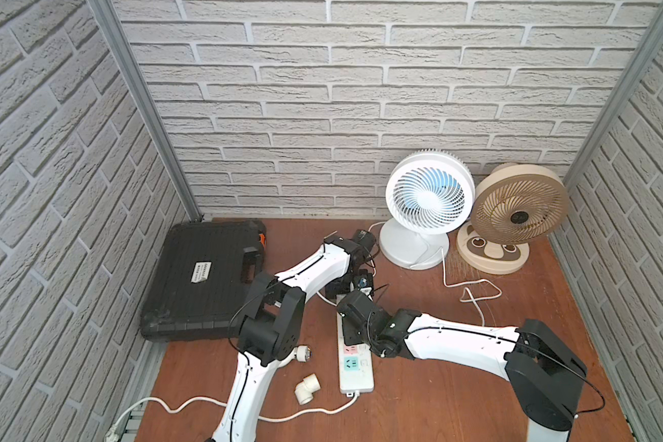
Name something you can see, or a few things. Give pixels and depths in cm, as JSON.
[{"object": "white pipe elbow fitting", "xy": [305, 390], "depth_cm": 84.5}, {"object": "white desk fan", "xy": [429, 193], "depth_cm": 90.8}, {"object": "black plastic tool case", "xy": [205, 275], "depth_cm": 98.5}, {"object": "beige bear desk fan", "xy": [515, 207], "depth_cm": 92.3}]
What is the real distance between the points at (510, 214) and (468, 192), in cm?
14.5
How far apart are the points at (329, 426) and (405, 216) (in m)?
0.545
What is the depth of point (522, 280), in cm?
107.9
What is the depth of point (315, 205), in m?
1.233
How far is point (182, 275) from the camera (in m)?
0.987
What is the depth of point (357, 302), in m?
0.674
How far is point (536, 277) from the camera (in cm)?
109.1
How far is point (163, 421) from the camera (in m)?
0.832
